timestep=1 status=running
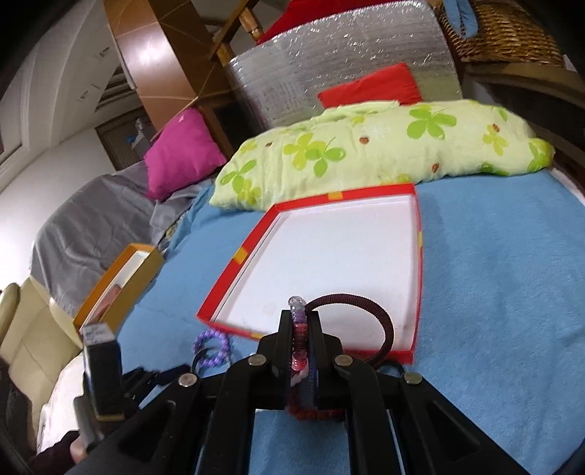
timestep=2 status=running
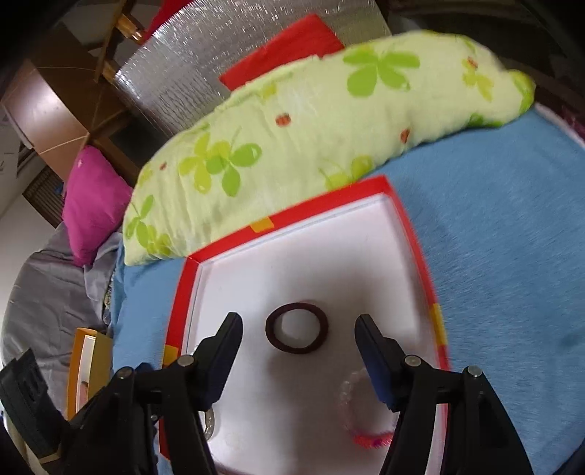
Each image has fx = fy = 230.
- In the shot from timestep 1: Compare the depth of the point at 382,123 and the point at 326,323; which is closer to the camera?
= point at 326,323
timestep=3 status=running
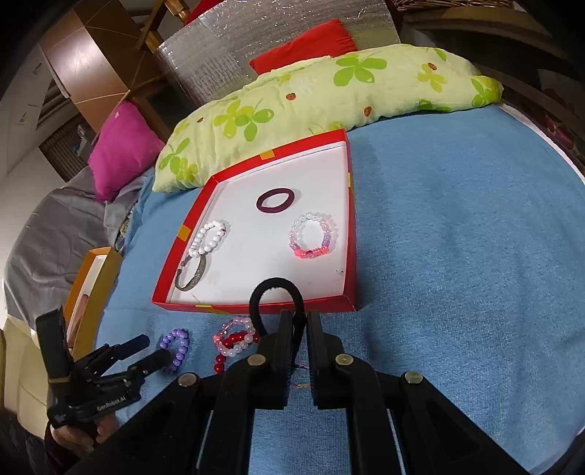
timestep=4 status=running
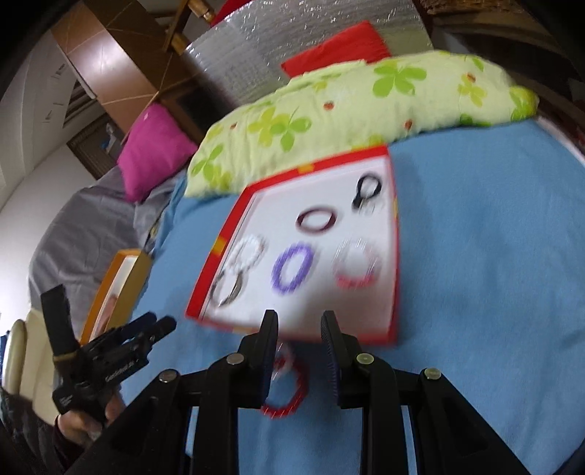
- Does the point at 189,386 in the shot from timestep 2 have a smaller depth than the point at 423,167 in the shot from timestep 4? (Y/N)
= Y.
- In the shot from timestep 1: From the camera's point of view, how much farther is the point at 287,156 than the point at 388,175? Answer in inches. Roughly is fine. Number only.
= 4
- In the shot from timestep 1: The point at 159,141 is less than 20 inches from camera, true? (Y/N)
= N.
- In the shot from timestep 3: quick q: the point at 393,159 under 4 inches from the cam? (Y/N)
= N.
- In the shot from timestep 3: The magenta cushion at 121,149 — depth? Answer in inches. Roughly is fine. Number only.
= 24
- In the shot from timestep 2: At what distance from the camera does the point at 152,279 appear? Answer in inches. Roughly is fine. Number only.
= 16
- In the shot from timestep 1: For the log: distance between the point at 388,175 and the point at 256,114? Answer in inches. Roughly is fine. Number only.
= 35
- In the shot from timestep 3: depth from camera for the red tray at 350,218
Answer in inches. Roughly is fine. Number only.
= 8
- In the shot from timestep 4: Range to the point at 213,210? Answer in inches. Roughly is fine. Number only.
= 21
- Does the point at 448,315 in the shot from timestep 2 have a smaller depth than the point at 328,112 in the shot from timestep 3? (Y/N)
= Y.
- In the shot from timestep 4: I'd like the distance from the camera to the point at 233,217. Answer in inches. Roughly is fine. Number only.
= 15
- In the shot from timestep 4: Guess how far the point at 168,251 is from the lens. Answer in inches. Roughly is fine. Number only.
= 21
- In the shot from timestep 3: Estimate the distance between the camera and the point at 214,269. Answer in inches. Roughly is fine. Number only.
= 11
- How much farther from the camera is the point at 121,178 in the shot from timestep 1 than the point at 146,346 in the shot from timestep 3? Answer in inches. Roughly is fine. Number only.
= 22
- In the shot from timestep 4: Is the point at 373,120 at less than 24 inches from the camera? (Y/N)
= Y.
